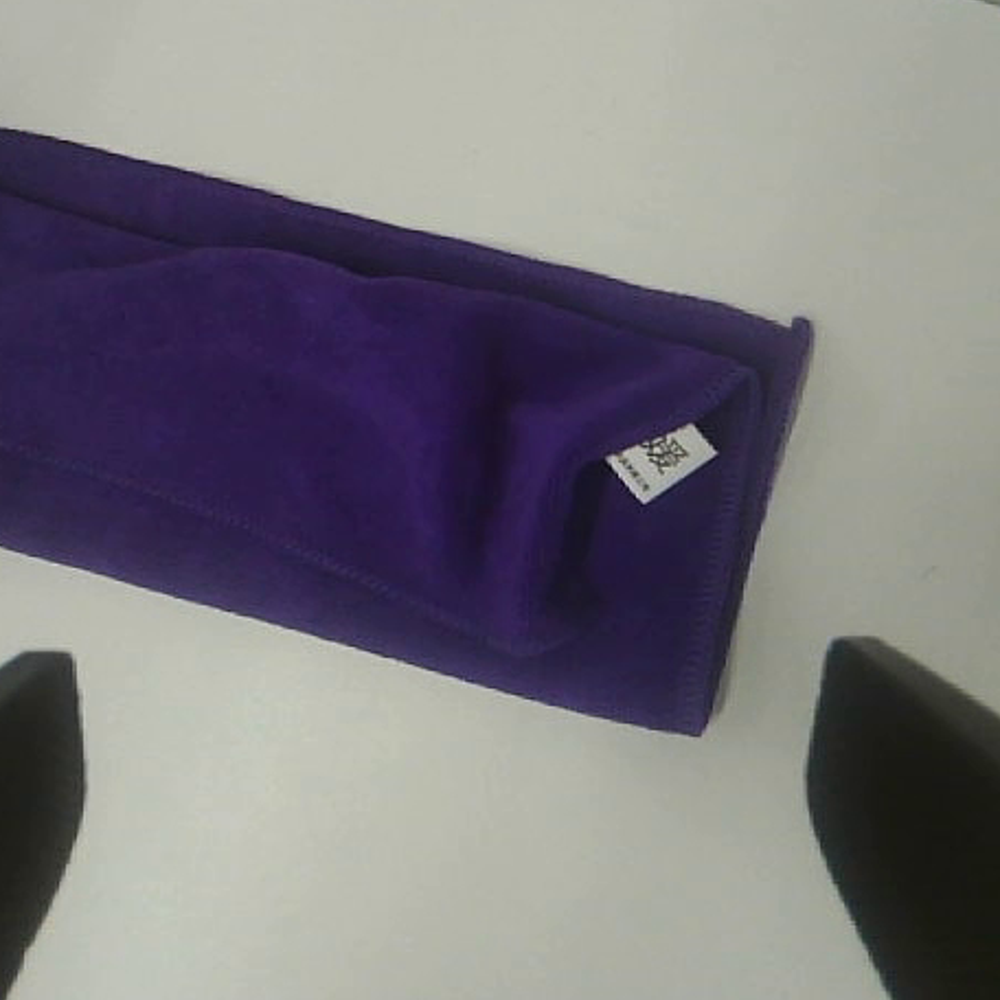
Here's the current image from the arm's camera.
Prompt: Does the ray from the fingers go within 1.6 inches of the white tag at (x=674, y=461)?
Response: no

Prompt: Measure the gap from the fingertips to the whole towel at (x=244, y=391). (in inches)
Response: 8.4 inches

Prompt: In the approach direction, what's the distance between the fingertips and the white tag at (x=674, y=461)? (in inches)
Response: 6.6 inches

